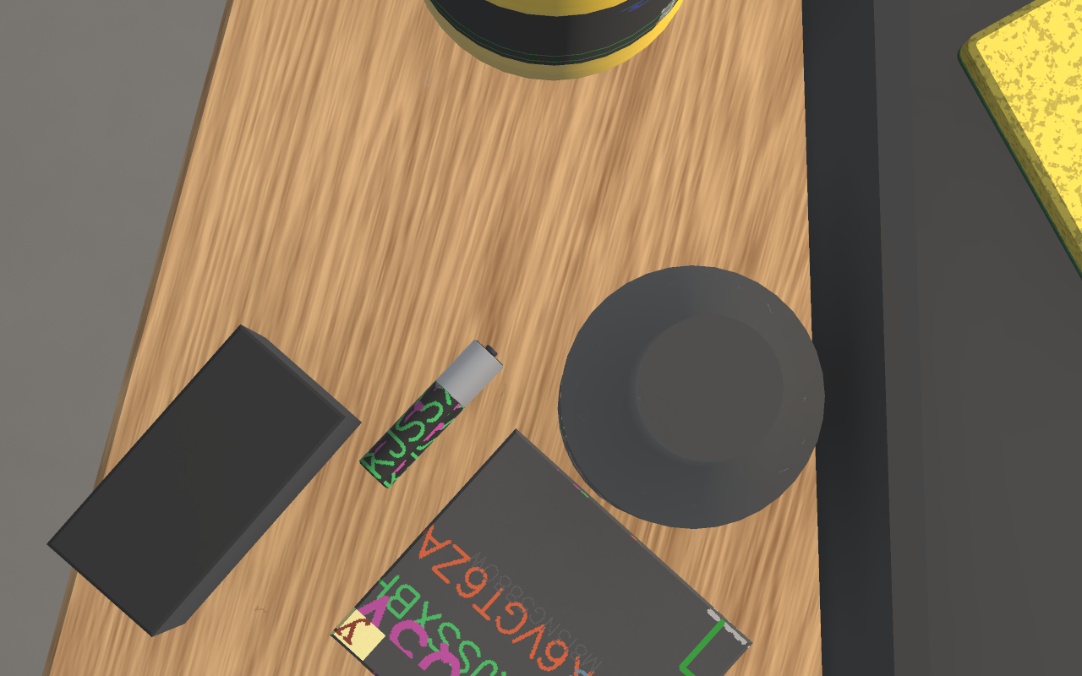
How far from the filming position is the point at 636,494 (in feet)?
3.053

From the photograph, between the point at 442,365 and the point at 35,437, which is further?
the point at 35,437

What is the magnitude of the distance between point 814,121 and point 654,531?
0.117 metres

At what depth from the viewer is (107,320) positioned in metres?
1.914

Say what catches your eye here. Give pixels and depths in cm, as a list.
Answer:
- battery (431, 413): 107.0 cm

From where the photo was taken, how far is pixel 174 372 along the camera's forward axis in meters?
1.081

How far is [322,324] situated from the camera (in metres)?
1.082

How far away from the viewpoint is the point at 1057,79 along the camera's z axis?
41.44 inches

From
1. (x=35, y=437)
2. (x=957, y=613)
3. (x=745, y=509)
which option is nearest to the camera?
(x=745, y=509)

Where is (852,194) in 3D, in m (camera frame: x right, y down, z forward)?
(0.070, -0.032, 0.934)

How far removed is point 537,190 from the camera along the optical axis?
1083mm

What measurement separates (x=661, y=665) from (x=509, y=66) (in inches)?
6.23

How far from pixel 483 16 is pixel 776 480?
13.1cm

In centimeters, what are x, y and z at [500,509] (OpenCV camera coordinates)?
(-1.0, 4.4, 105.4)

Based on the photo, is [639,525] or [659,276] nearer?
[659,276]

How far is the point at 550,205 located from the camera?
1.083 metres

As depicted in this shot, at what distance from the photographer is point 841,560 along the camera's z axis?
3.278 ft

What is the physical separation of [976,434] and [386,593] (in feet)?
0.523
